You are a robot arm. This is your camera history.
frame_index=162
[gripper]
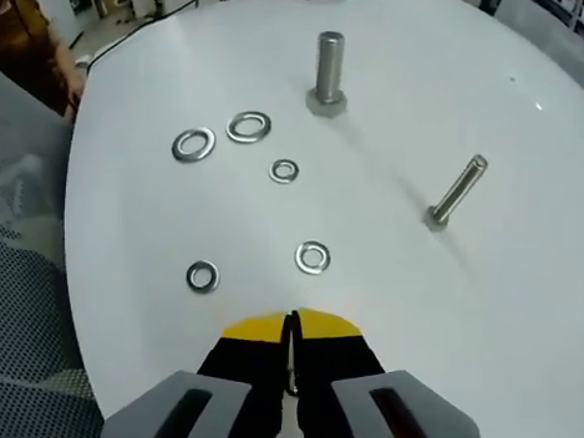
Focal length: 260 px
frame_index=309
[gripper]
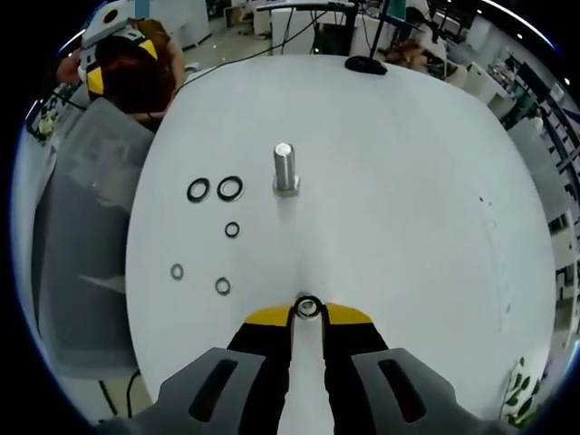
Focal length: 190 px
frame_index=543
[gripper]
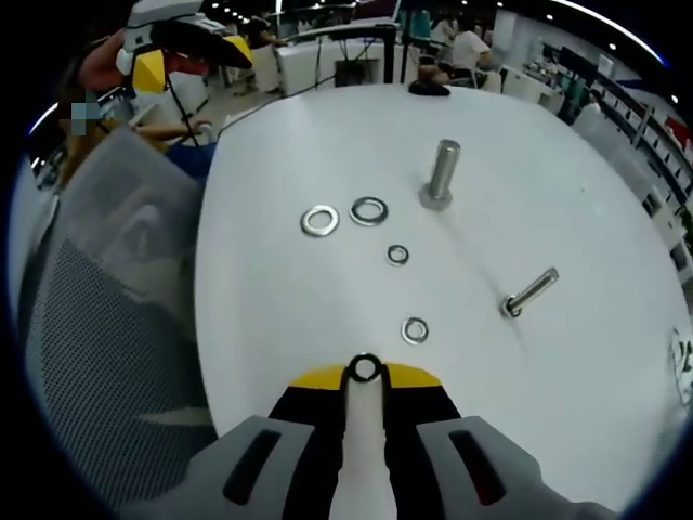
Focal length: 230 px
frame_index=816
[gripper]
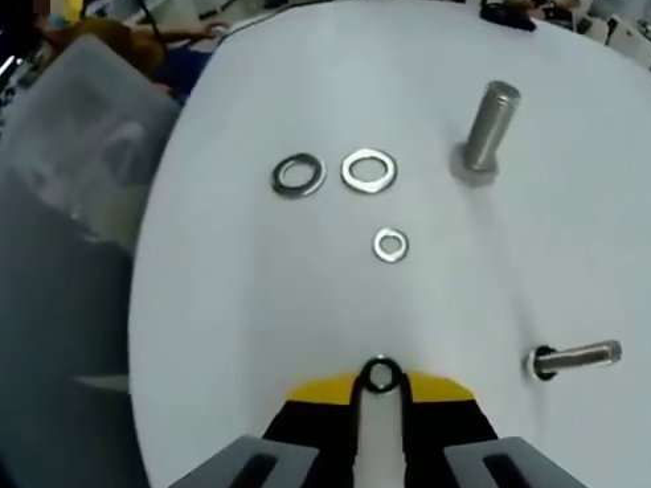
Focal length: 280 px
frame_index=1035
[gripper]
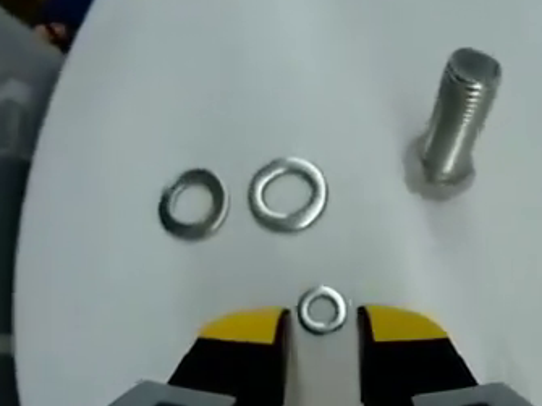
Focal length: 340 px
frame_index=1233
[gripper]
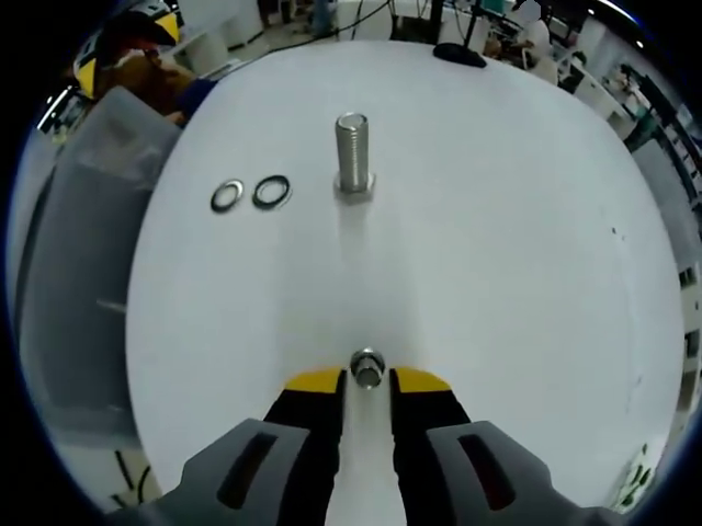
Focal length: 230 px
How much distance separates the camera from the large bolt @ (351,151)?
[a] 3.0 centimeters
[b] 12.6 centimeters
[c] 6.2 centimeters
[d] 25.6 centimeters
b
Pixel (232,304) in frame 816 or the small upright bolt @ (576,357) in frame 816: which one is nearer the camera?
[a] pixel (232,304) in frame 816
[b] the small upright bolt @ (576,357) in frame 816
b
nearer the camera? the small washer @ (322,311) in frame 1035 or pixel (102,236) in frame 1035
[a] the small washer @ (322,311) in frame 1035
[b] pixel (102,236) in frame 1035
a
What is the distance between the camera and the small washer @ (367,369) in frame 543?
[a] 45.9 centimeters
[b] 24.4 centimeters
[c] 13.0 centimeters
c
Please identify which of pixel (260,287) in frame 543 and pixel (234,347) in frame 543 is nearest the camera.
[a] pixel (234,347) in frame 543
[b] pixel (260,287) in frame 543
a
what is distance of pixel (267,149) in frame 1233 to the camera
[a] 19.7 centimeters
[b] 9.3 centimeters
a
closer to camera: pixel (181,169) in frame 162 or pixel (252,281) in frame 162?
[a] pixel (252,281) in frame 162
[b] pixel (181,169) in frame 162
a
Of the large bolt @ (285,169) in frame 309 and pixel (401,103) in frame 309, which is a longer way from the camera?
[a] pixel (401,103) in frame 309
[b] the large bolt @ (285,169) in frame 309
a
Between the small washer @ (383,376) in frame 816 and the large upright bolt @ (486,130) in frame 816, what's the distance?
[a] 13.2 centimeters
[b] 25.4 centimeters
a
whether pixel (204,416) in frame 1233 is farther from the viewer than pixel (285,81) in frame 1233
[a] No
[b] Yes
a
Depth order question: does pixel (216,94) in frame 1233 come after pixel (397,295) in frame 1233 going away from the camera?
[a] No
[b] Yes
b
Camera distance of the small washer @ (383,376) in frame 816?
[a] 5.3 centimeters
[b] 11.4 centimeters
b
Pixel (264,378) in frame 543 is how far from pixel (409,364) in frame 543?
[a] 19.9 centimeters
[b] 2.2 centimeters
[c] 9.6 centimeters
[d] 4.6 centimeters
c
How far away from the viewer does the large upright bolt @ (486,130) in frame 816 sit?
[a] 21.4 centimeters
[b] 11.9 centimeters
b
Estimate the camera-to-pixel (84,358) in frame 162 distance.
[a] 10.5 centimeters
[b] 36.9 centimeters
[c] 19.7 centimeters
a
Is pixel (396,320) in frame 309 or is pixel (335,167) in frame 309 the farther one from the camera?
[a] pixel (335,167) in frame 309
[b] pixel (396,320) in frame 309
a
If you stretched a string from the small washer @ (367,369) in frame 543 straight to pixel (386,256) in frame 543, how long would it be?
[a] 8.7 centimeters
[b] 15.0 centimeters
a
